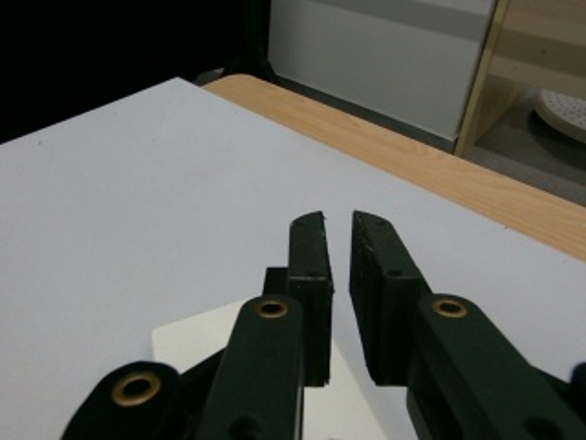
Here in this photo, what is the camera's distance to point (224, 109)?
433 millimetres

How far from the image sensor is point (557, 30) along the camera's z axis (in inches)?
41.86

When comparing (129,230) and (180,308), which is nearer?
(180,308)

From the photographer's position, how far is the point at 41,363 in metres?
0.22

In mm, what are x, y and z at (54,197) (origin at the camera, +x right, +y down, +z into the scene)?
(-193, -19, 326)

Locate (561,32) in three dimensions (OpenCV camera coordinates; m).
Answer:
(0.734, -0.514, 1.061)

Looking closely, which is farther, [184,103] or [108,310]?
[184,103]

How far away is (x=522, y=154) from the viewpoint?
1441mm

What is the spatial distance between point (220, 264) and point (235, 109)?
0.22m

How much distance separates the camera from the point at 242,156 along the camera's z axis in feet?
1.19

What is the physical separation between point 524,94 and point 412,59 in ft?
2.62

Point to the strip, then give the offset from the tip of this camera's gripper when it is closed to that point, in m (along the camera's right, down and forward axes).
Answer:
[193,341], offset (-0.061, 0.054, 0.087)

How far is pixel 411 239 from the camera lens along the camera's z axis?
0.929 feet

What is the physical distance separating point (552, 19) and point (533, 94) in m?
0.77

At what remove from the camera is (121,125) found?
40.9 cm

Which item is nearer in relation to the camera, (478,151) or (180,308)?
(180,308)

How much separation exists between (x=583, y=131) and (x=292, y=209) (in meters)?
1.54

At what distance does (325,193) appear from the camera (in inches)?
12.75
